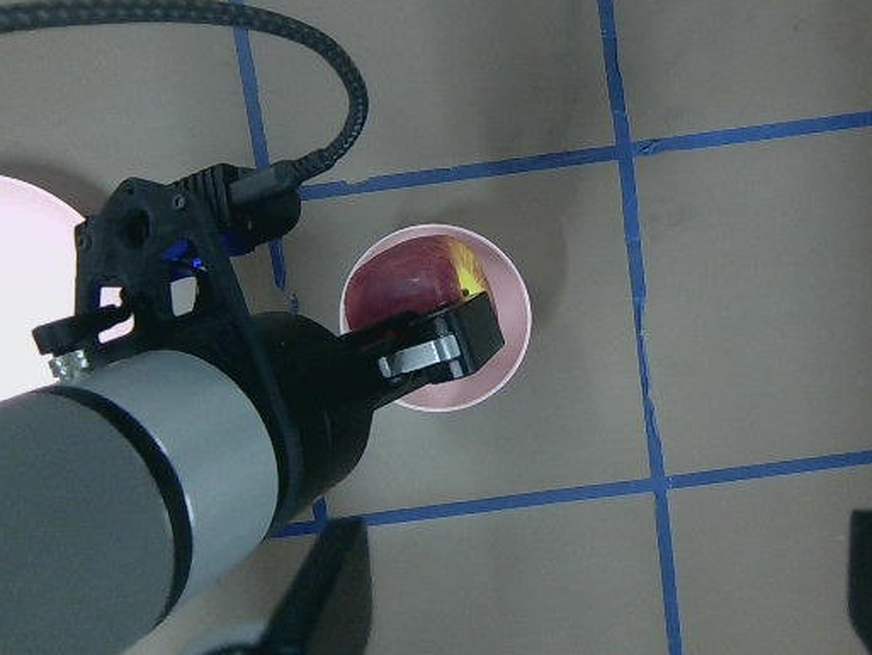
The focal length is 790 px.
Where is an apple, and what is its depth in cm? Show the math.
Position in the image: (427, 273)
Opposite edges: (345, 299), (476, 257)
Span in pixels = √((476 − 345)² + (299 − 257)²) = 138 px
Real span ≈ 8.4 cm
Depth = focal length × real span ÷ span in pixels = 790 × 8.4 ÷ 138 = 48.1 cm
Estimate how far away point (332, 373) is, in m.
0.301
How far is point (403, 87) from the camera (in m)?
0.523
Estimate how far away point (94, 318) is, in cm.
28.7
